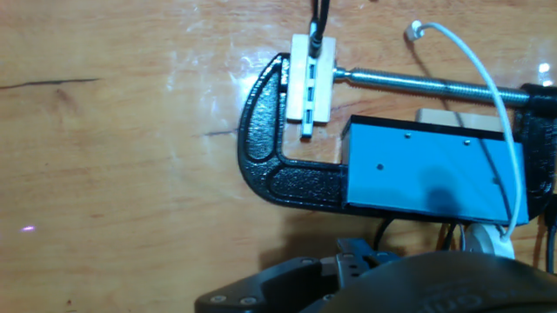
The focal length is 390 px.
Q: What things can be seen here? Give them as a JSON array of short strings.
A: ["black C-clamp", "box with a blue top", "white block with dark slots", "white cable", "black cables", "wooden surface", "dark gripper"]
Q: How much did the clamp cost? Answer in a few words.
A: Can't tell from the photo.
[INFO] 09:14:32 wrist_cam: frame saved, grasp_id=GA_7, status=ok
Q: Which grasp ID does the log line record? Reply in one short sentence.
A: The grasp ID is GA_7.
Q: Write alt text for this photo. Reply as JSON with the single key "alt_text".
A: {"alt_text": "A black C-clamp on a shiny wooden surface, with a blue-topped box, a small white slotted block and some cables around it."}
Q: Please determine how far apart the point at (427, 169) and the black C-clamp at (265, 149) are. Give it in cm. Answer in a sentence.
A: It comes to 14 centimetres.
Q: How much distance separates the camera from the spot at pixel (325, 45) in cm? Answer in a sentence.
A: That's 35 centimetres.
